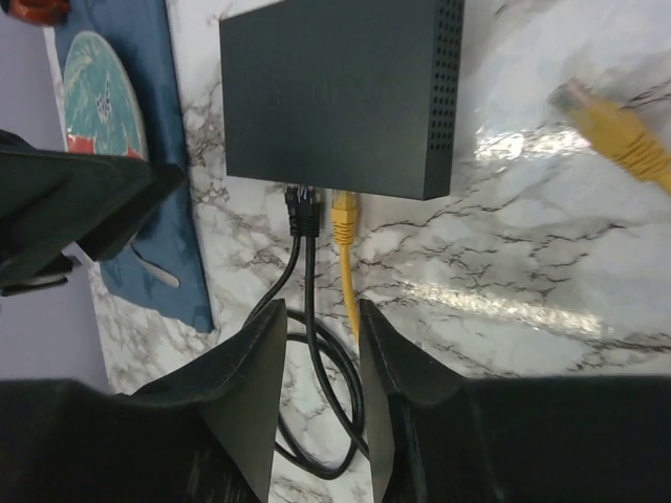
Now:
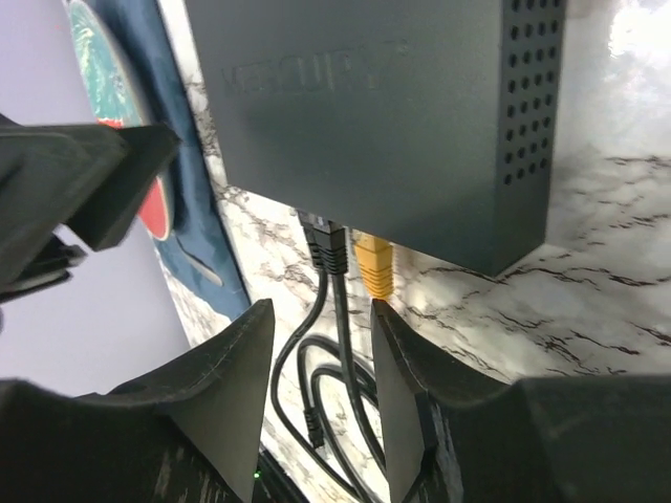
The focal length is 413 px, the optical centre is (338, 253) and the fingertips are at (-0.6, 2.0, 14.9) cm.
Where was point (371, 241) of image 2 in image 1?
[344, 203]
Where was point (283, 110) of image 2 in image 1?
[294, 116]
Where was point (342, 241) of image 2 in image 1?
[318, 212]
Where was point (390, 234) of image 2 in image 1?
[363, 187]
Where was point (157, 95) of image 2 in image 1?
[154, 116]
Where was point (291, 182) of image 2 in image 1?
[291, 165]
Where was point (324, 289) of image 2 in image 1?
[293, 261]
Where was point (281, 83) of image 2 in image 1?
[296, 98]
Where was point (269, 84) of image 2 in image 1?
[286, 99]
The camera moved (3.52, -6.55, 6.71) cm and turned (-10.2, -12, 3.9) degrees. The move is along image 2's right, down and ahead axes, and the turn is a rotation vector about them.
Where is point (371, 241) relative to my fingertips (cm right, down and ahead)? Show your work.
Match in image 1: (344, 203)
Lens distortion: small
Without the rotation = (344, 203) rotated by (10.2, 12, -3.9) degrees = (428, 120)
Disparity in y = 120 - 241 = -121 px
Pixels from centre = 120 - 253 = -133 px
Depth = (focal length * move down - pixels from centre * move ahead) / disparity = (413 * (-6.55) - (-133) * 6.71) / (-121) = (-2705.15 - (-892.43)) / (-121) = -1812.72 / (-121) = 15.0 cm
Right of the camera = (x - centre x) * depth / focal length = (371 - 338) * 15.0 / 413 = 1.2 cm
Down from the camera = (y - centre y) * depth / focal length = (241 - 253) * 15.0 / 413 = -0.4 cm
Offset = (right, down, depth) - fingertips = (1.2, -0.4, 15.0) - (-0.6, 2.0, 14.9) = (1.8, -2.4, 0.1) cm
Is that point where the fingertips would close? no
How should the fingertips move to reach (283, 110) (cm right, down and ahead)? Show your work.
Match in image 1: (294, 116)
Lens distortion: small
Without the rotation = (294, 116) rotated by (10.2, 12, -3.9) degrees = (368, 29)
Disparity in x = 368 - 283 = 85 px
Pixels from centre = 368 - 338 = 30 px
Depth = (focal length * move right - pixels from centre * move ahead) / disparity = (413 * 3.52 - 30 * 6.71) / 85 = (1453.76 - 201.3) / 85 = 1252.46 / 85 = 14.7 cm
Right of the camera = (x - centre x) * depth / focal length = (283 - 338) * 14.7 / 413 = -2.0 cm
Down from the camera = (y - centre y) * depth / focal length = (110 - 253) * 14.7 / 413 = -5.1 cm
Offset = (right, down, depth) - fingertips = (-2.0, -5.1, 14.7) - (-0.6, 2.0, 14.9) = (-1.4, -7.1, -0.2) cm
Is that point where the fingertips would close? no
